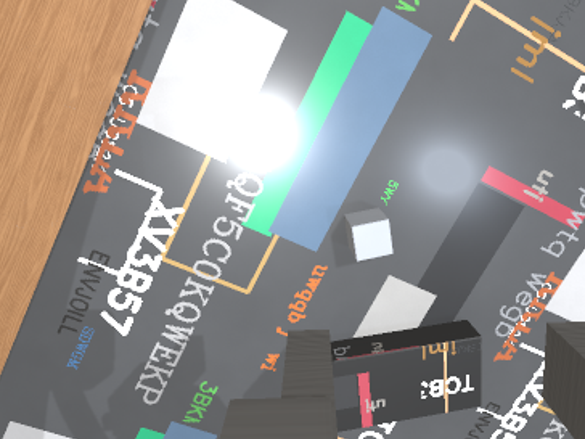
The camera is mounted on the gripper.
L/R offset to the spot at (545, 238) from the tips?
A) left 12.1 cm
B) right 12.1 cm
B
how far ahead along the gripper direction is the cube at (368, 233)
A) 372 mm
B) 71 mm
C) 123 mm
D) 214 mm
C
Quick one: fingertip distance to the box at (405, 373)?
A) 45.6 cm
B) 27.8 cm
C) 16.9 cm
C
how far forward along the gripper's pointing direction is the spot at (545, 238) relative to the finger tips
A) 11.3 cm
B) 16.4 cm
B
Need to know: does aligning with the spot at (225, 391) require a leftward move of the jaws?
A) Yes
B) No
A
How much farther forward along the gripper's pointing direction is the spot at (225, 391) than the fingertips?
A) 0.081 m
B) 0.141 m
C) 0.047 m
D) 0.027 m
B
